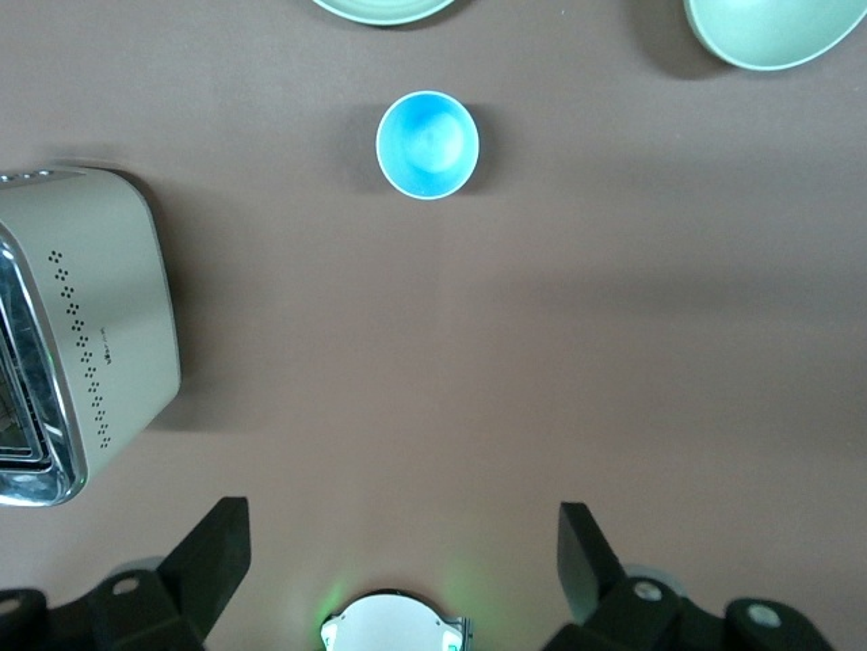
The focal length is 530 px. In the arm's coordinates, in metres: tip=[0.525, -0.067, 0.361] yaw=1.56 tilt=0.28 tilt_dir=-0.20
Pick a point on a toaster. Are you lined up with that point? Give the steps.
Toaster: pixel (81, 339)
Where the gripper would land: (446, 261)
Offset right in the picture ≈ -0.274 m
Offset up in the picture ≈ -0.025 m
Picture right, in the arm's axes = (cos(yaw), sin(yaw)) = (cos(1.56), sin(1.56)) = (0.011, 1.000)
Picture up, in the arm's axes = (-sin(yaw), cos(yaw)) = (-1.000, 0.011)
Move = offset right × picture right + offset up × picture up = -0.274 × (0.011, 1.000) + (-0.025) × (-1.000, 0.011) = (0.022, -0.274) m
New position = tip + move = (0.525, -0.067) + (0.022, -0.274) = (0.547, -0.341) m
Length of the move = √(0.022² + (-0.274)²) = 0.275 m
Lined up (within 0.02 m)? 0.275 ≥ 0.02, so no
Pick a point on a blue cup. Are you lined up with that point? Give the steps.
Blue cup: pixel (427, 143)
Where the gripper would land: (446, 261)
Offset right in the picture ≈ -0.015 m
Offset up in the picture ≈ 0.108 m
Picture right, in the arm's axes = (cos(yaw), sin(yaw)) = (cos(1.56), sin(1.56)) = (0.011, 1.000)
Picture up, in the arm's axes = (-sin(yaw), cos(yaw)) = (-1.000, 0.011)
Move = offset right × picture right + offset up × picture up = -0.015 × (0.011, 1.000) + 0.108 × (-1.000, 0.011) = (-0.108, -0.014) m
New position = tip + move = (0.525, -0.067) + (-0.108, -0.014) = (0.417, -0.081) m
Length of the move = √((-0.108)² + (-0.014)²) = 0.109 m
Lined up (within 0.02 m)? 0.109 ≥ 0.02, so no
